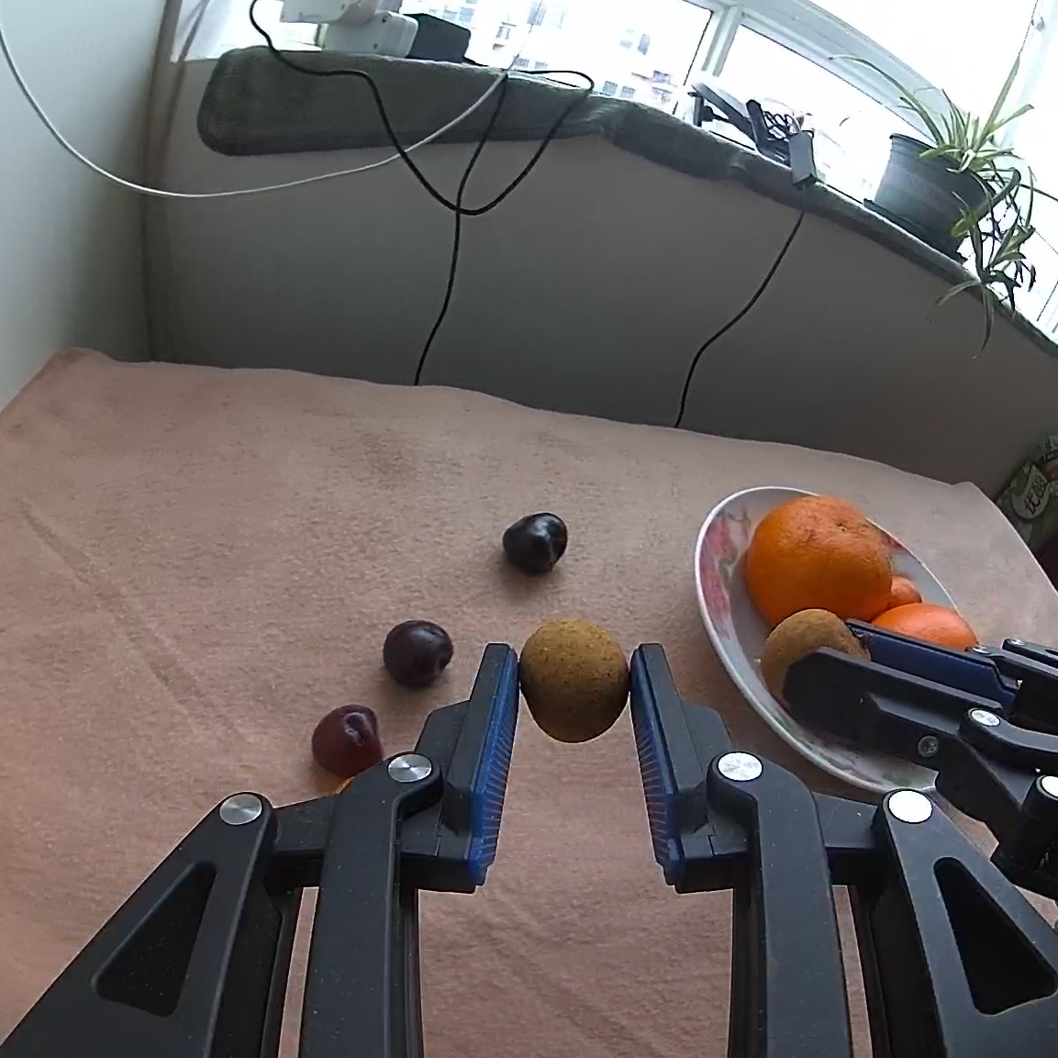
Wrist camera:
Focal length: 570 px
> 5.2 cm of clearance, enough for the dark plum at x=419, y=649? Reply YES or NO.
YES
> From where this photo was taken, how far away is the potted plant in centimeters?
40.0
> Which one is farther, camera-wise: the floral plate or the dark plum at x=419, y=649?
floral plate
